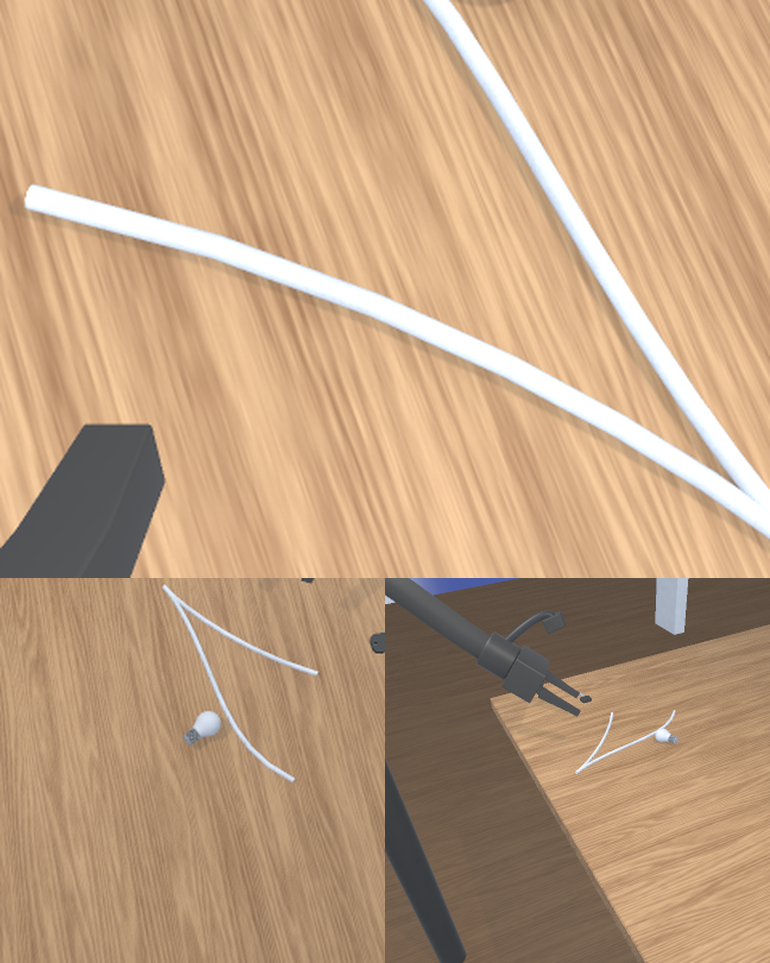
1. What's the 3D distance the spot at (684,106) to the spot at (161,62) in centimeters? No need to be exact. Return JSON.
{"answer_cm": 14}
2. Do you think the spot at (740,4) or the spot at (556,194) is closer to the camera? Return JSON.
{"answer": "spot at (556,194)"}
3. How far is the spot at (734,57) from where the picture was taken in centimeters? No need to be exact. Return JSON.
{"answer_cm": 27}
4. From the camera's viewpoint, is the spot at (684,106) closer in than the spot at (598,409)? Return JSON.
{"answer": false}
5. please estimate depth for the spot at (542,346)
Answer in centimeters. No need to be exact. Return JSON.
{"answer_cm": 23}
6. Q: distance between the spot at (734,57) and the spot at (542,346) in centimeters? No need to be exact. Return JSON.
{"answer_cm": 11}
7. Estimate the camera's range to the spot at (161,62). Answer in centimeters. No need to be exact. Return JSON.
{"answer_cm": 24}
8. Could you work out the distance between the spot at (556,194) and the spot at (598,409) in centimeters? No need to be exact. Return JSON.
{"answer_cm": 6}
